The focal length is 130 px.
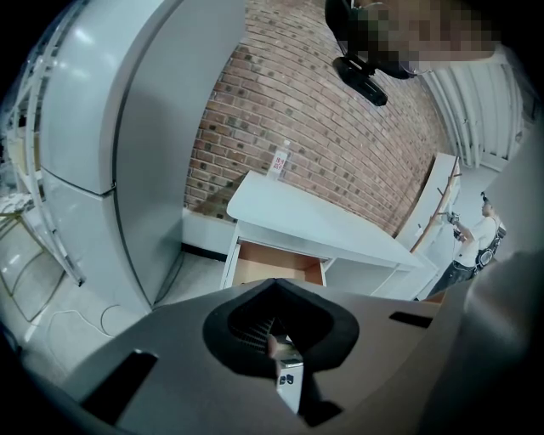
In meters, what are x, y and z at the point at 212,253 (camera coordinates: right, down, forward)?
(-0.466, 0.274, 0.912)

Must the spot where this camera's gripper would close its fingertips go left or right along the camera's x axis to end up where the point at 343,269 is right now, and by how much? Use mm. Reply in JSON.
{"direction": "right", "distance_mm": 265}

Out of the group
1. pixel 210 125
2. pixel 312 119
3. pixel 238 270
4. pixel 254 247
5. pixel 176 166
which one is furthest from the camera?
pixel 312 119

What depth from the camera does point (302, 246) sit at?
32.9cm

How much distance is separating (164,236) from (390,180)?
66.23 inches

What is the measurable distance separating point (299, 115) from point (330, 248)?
0.724m

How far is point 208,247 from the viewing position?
0.887 metres

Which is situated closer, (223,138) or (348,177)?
(223,138)

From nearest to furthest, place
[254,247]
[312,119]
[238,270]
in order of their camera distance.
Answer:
[254,247]
[238,270]
[312,119]

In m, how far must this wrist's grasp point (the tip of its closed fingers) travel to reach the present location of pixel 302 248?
0.236

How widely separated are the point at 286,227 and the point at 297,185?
627 millimetres

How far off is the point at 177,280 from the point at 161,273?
16.1cm

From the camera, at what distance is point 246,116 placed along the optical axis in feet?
1.909

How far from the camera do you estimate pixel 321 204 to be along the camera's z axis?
676mm

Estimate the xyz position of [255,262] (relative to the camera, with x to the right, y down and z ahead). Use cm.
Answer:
(-5.9, 15.2, 41.6)

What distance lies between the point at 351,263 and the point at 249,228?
15.47 inches

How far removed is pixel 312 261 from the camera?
1.301ft

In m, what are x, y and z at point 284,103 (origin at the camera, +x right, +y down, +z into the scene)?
(0.062, -0.634, 0.568)

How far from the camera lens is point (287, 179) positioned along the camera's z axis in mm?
782

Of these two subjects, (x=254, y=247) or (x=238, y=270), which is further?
(x=238, y=270)

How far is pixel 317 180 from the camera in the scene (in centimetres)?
81.0

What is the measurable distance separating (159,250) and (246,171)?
63.0cm

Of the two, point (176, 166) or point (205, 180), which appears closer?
point (176, 166)

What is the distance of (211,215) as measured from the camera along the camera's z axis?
0.819m

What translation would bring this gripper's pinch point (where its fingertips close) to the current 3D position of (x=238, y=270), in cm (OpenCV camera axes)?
(-11.6, 11.1, 26.7)

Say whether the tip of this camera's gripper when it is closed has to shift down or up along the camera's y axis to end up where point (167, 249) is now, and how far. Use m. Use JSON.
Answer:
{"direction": "down", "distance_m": 0.122}

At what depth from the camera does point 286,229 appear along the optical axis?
242mm
